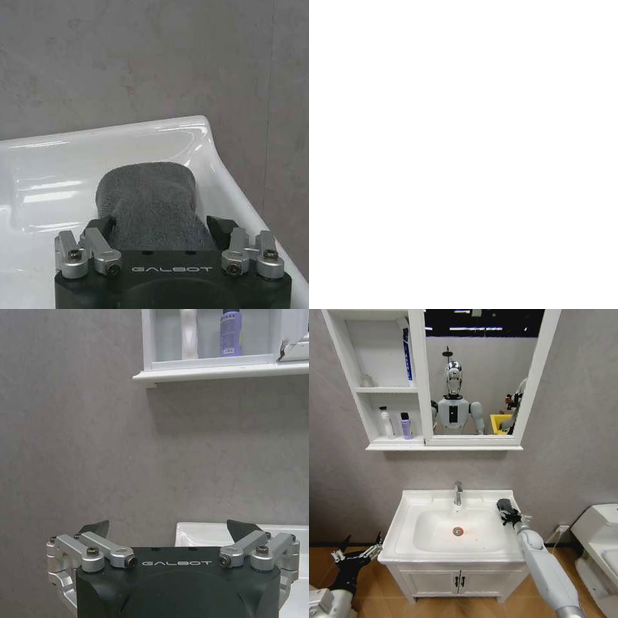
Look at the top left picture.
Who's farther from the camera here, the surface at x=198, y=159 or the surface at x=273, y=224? the surface at x=273, y=224
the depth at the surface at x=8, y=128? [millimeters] roughly 315 millimeters
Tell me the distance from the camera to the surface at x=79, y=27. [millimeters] roughly 284 millimeters
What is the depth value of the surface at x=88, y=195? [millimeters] roughly 295 millimeters
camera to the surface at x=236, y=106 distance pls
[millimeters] roughly 336 millimeters
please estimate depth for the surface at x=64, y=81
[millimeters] roughly 303 millimeters
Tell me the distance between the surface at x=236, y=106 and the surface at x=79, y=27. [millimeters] roughly 189 millimeters
